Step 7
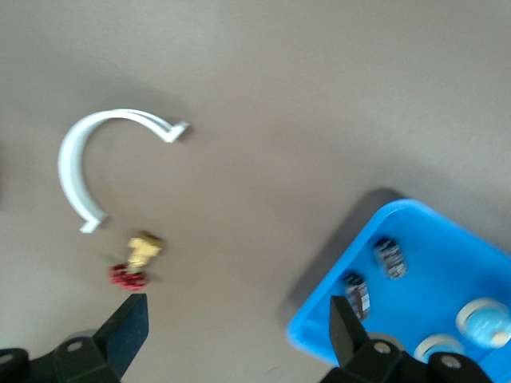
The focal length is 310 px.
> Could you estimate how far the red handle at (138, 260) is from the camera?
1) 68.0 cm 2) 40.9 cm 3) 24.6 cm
2) 40.9 cm
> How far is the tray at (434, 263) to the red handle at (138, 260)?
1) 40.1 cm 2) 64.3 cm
1) 40.1 cm
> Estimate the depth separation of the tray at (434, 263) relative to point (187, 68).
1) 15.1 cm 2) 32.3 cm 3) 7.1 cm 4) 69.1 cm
3) 7.1 cm
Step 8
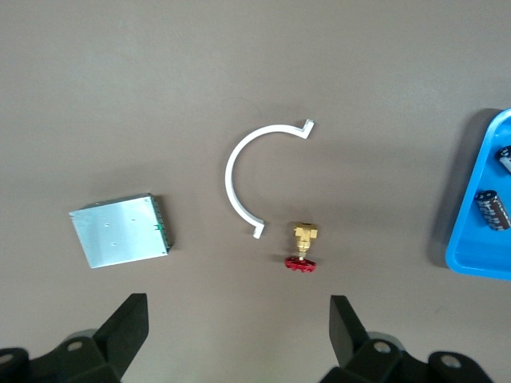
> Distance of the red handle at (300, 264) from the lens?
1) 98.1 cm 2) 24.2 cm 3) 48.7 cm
3) 48.7 cm
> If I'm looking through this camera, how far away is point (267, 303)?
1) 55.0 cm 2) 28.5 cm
1) 55.0 cm
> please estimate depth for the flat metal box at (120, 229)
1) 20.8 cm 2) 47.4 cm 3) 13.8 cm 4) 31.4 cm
2) 47.4 cm
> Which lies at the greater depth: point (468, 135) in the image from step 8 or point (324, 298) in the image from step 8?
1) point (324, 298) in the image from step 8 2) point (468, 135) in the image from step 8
1) point (324, 298) in the image from step 8
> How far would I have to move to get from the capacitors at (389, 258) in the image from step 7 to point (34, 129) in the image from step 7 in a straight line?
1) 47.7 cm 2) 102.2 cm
1) 47.7 cm
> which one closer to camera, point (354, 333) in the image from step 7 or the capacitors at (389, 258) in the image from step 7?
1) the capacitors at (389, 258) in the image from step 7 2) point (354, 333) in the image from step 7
2) point (354, 333) in the image from step 7
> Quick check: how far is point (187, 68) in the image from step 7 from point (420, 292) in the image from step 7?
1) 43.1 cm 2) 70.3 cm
1) 43.1 cm
